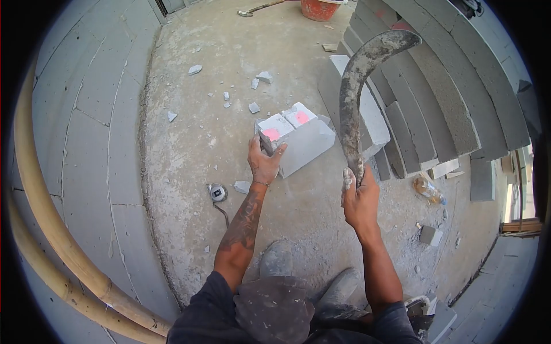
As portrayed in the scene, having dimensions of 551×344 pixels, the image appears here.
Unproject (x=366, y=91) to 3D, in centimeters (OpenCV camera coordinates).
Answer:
(26.7, -25.6, 43.2)

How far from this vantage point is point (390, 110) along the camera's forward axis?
17.71 inches

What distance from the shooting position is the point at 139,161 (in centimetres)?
57.2

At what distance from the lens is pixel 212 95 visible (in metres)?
0.638

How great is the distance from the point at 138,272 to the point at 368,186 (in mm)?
718

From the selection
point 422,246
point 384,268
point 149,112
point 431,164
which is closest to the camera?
point 384,268

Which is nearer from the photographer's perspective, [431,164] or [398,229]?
[431,164]

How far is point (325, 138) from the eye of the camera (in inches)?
20.50

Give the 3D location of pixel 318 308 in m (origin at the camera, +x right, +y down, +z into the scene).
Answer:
(0.134, 0.433, 0.450)

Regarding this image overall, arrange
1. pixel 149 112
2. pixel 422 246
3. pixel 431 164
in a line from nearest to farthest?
pixel 431 164 → pixel 422 246 → pixel 149 112

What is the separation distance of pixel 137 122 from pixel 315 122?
746 millimetres

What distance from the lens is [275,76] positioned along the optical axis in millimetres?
643

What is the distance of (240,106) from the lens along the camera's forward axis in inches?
24.74

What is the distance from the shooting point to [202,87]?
640 mm

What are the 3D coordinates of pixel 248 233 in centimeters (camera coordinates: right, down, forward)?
(-6.6, 12.5, 37.8)

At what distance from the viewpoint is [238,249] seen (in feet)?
1.149

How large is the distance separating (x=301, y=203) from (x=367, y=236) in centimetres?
32.7

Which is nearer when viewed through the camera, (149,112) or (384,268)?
(384,268)

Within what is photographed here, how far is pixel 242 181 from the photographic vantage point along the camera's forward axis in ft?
1.912

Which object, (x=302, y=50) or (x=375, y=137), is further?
(x=302, y=50)

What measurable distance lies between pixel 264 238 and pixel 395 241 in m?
0.517

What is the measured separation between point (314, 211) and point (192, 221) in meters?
0.437

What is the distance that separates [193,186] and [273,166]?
346mm
